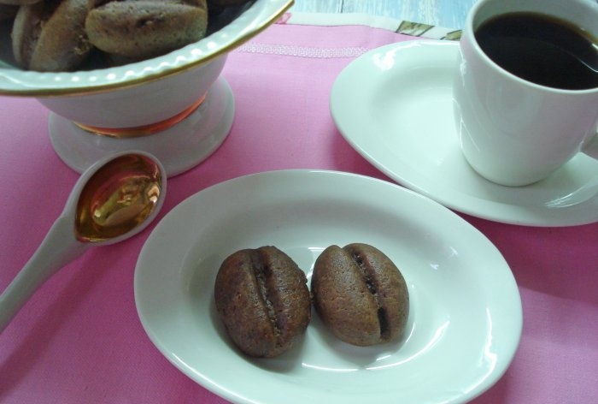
Determine the physical width of the chocolate cookie near <262, 300>. Use centimetres. Number only. -> 3.6
the depth at the chocolate cookie near <262, 300>, in centimetres? Number only. -> 27.4
How long would a straight line from the chocolate cookie near <262, 300> to the bowl pedestal foot near <160, 143> be, in centimetres? Number only. -> 10.3
I'd like the real length of the bowl pedestal foot, please. Use centimetres. Number only. -> 8.4
